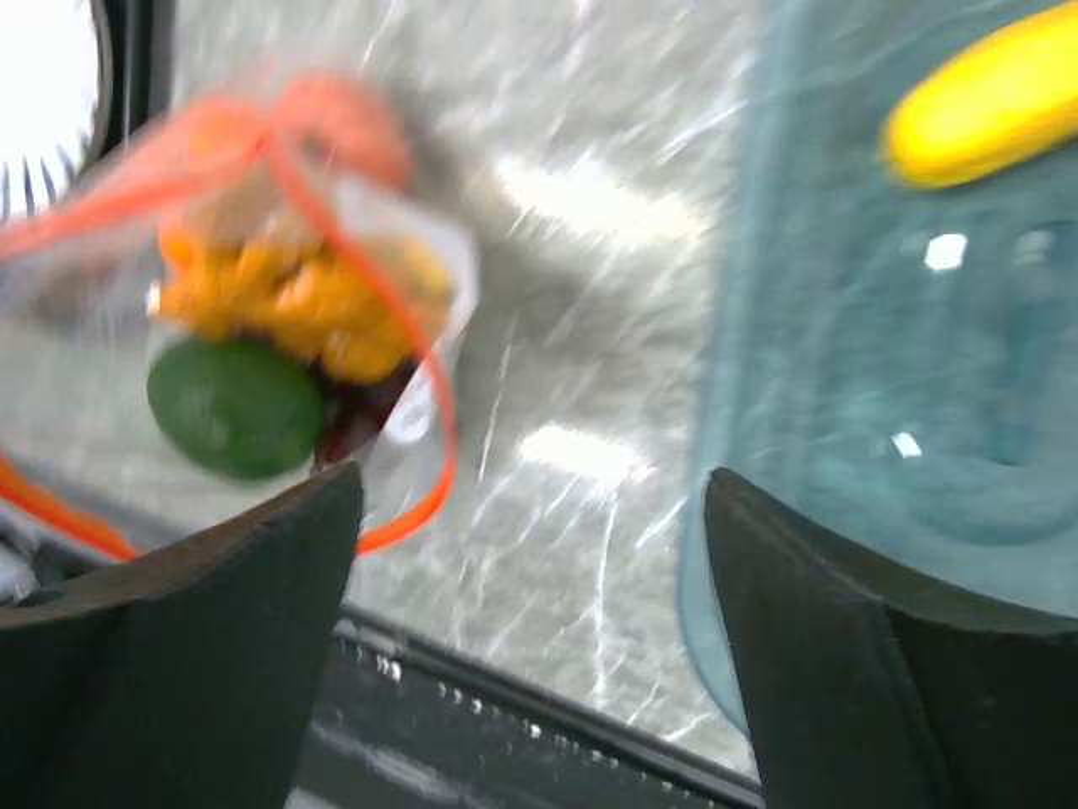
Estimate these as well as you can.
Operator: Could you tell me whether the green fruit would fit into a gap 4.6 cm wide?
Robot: No
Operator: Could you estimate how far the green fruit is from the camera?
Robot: Approximately 28.7 cm.
